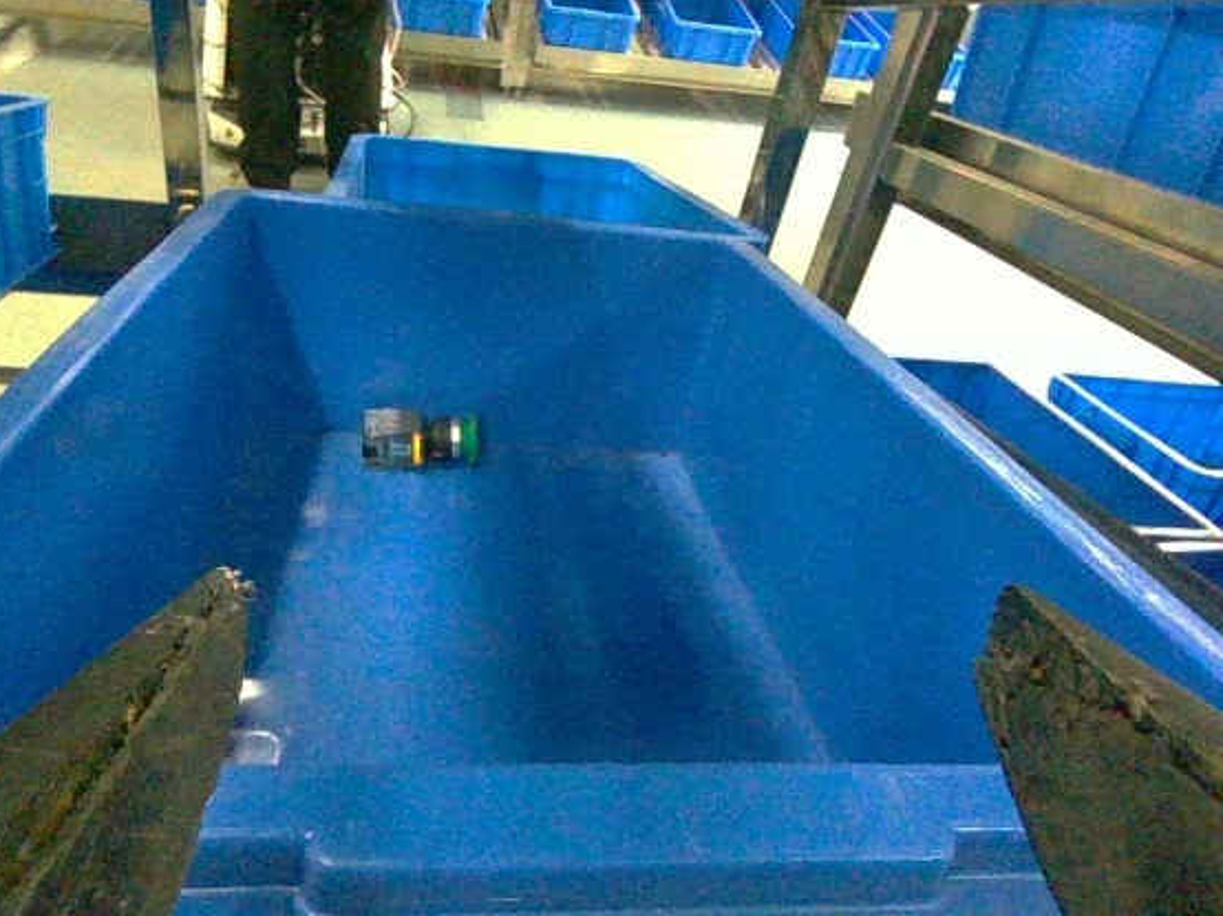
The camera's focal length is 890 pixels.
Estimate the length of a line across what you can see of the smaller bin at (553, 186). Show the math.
Actual span ≈ 34.4 cm
Edge pixels: (342, 161), (713, 206)
Apparent span = √((713 - 342)² + (206 - 161)²) = 374 px
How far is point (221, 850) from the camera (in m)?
0.153
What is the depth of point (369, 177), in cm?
97.2
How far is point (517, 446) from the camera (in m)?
0.646
